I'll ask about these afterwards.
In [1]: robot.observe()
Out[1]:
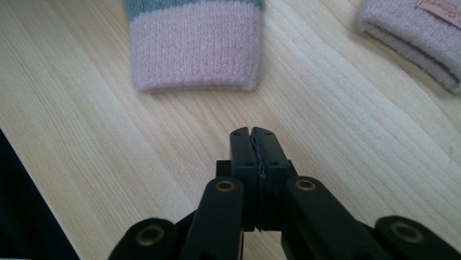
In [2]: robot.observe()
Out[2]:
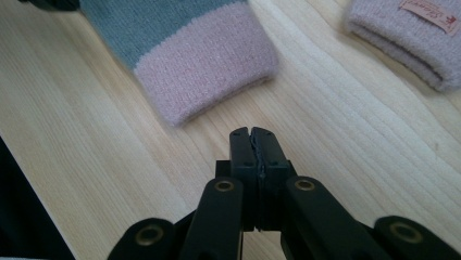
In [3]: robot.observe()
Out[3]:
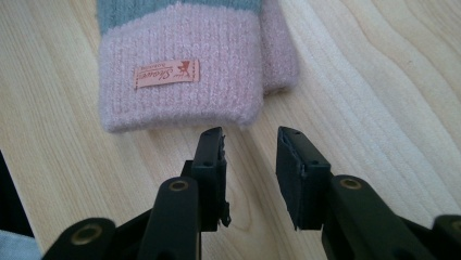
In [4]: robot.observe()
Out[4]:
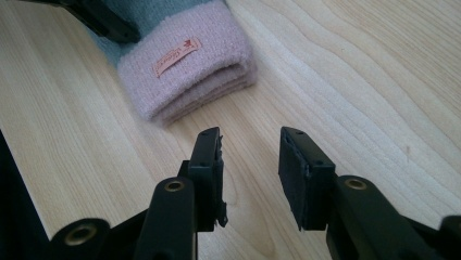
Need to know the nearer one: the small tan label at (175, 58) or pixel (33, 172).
the small tan label at (175, 58)
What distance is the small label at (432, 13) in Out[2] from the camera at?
5.1 in
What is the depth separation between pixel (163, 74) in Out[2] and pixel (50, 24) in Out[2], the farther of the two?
1.2 in
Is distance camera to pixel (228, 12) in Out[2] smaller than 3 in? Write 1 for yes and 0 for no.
0
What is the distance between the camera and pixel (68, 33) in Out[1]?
6.8 in
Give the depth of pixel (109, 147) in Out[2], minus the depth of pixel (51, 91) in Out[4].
-1.1 in
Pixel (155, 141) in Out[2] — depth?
6.2 in
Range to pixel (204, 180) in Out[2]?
5.9 in
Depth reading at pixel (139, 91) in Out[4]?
5.9 in
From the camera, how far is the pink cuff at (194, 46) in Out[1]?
5.6 in
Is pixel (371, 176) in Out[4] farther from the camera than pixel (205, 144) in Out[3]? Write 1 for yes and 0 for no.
1
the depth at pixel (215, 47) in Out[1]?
5.5 in
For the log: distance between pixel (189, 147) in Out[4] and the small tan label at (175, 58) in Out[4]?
2.3 in
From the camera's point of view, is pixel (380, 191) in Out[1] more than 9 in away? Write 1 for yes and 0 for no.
0
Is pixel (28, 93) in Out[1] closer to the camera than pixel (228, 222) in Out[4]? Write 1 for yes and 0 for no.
0
